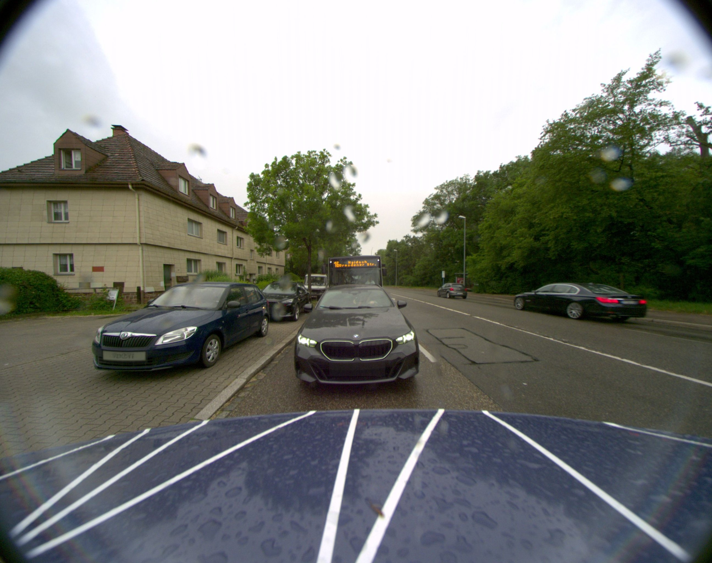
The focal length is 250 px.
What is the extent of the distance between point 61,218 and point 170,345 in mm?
16052

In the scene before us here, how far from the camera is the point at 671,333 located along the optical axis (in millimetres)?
8032

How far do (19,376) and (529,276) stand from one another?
3074 centimetres

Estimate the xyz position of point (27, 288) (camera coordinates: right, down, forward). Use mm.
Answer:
(-13654, 177, 10358)

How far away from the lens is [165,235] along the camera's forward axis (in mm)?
14312

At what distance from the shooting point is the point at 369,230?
1565 centimetres

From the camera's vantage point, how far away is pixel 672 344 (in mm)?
6281

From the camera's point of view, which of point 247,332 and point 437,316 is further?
point 437,316

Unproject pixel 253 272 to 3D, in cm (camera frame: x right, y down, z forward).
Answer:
(-1144, -129, 2744)

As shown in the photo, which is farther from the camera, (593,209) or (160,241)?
(593,209)

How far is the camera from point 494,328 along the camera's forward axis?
8220 mm

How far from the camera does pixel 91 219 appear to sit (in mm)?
12604

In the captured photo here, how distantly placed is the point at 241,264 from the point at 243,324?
69.9ft

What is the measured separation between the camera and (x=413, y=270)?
61387 mm

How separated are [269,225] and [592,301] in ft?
48.5

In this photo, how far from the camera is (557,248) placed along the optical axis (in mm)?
17021

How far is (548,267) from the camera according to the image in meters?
22.8

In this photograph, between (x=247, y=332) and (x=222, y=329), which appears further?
(x=247, y=332)

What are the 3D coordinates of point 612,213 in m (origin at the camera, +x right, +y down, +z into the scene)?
(13.41, -3.70, 13.17)

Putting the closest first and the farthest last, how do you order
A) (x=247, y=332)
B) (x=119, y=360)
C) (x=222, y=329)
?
(x=119, y=360), (x=222, y=329), (x=247, y=332)

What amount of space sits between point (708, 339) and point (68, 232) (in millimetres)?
25587

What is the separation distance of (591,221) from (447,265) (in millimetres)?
38302

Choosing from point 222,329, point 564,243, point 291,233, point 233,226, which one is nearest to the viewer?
point 222,329
